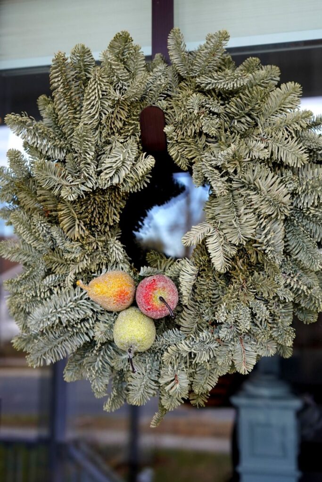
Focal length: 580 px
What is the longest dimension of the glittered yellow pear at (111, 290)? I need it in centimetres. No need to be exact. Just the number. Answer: 9
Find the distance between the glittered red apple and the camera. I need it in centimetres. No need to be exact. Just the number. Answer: 88
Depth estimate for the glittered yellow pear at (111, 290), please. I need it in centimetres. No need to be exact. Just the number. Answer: 88
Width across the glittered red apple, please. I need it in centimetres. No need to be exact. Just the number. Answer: 7
